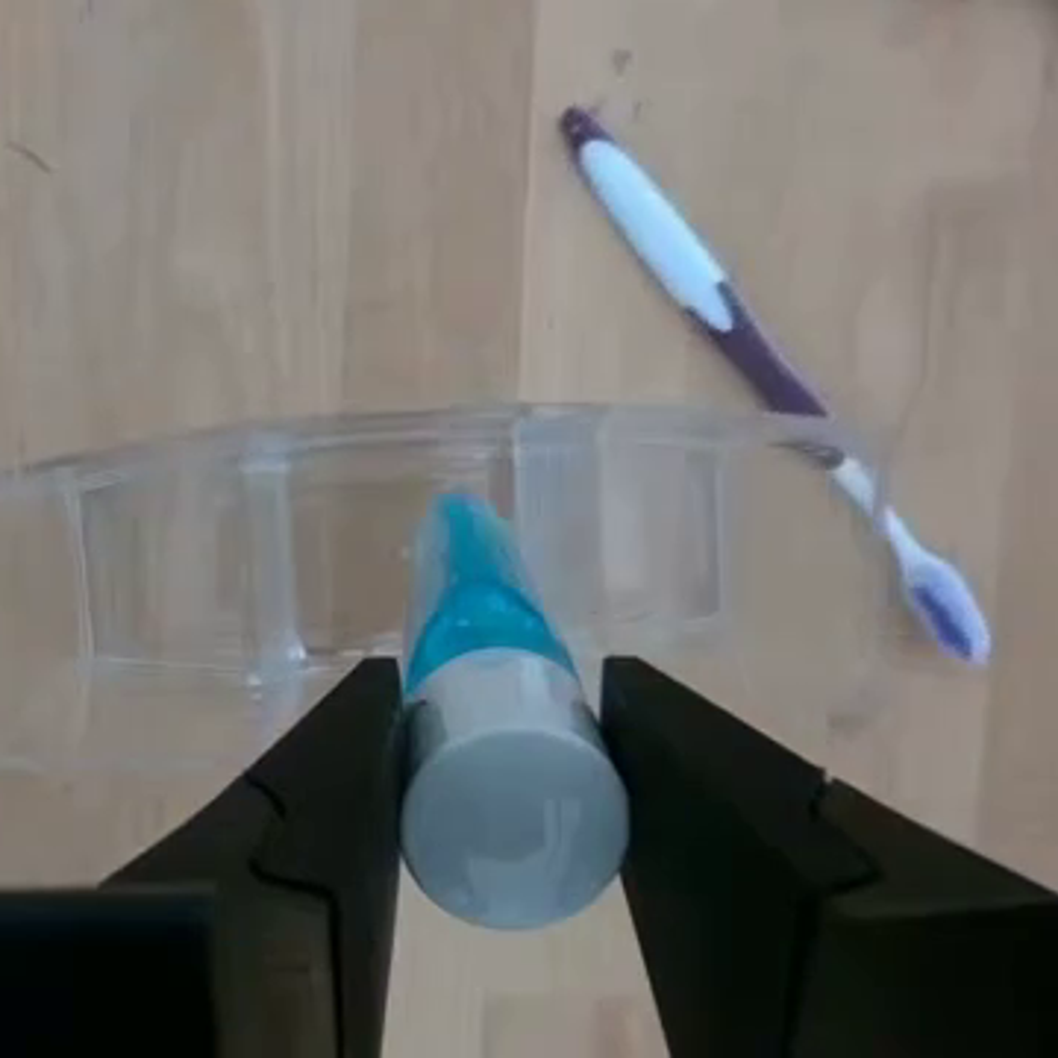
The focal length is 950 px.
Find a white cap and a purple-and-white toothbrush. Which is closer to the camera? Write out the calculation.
White cap: at (515, 827), depth ≈ 8.5 cm
Purple-and-white toothbrush: at (659, 236), depth ≈ 24.9 cm
Depths: 8.5 < 24.9
Answer: white cap
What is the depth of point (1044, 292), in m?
0.259
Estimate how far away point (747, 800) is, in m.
0.069
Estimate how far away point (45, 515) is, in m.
0.252
